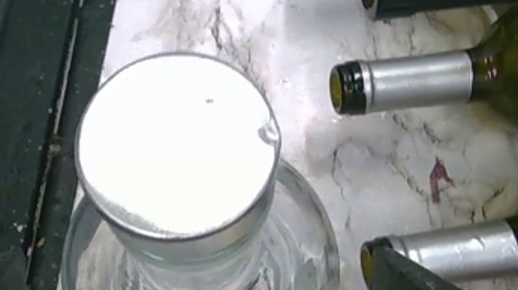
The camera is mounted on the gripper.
Claim one: the black cap seen at (349, 96) sits left of the silver cap seen at (178, 133). Claim two: the black cap seen at (349, 96) sits right of the silver cap seen at (178, 133). Which claim is true, the second claim or the first claim?
A: the second claim B: the first claim
A
To set a block down between the black cap seen at (349, 96) and the silver cap seen at (178, 133) in the image, which side of the silver cap seen at (178, 133) should it go on, left or right?
A: right B: left
A
If the gripper always grabs whichever remaining object is closest to the camera, would it grab the silver cap seen at (178, 133) later than the black cap seen at (349, 96)?
A: no B: yes
A
